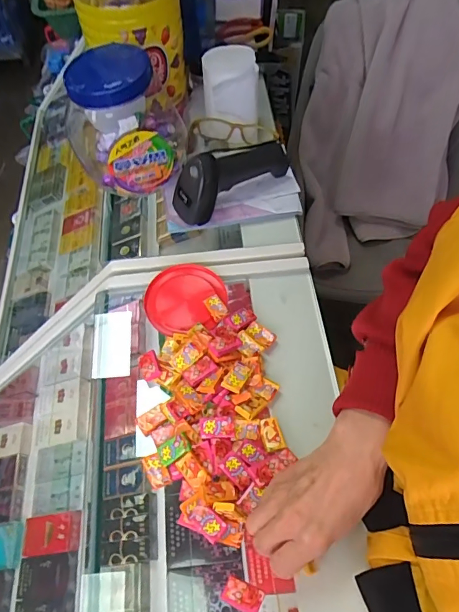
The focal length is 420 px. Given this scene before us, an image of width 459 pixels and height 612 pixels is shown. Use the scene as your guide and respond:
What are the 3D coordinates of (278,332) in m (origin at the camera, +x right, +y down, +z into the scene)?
(0.060, 0.035, 0.501)

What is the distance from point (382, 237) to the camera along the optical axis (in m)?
1.145

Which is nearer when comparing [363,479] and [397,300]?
[363,479]

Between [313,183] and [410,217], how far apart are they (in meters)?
0.272

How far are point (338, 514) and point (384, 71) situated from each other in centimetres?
97.1

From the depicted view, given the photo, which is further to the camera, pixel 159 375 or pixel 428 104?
pixel 428 104

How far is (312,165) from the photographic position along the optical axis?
110.0cm

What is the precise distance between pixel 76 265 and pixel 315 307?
0.554 meters

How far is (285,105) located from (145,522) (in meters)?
1.832

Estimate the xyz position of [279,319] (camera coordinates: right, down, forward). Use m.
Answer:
(0.062, 0.020, 0.512)

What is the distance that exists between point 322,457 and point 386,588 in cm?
11.9

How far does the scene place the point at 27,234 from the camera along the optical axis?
99.0cm

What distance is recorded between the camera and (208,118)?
0.683m

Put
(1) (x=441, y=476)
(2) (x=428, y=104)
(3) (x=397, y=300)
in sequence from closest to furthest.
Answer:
1. (1) (x=441, y=476)
2. (3) (x=397, y=300)
3. (2) (x=428, y=104)

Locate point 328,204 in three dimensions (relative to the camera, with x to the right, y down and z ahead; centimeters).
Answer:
(25.5, -25.2, 111.8)

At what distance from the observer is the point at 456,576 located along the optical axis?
0.193 metres

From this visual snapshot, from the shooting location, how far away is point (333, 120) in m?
1.081

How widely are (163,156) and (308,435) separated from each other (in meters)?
0.394

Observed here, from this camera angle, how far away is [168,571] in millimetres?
519

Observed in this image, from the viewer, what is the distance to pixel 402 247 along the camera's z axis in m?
1.142

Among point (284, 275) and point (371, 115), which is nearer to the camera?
point (284, 275)

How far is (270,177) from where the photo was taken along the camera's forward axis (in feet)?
2.095

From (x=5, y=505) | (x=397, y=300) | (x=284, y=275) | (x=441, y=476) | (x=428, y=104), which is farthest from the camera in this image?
(x=428, y=104)
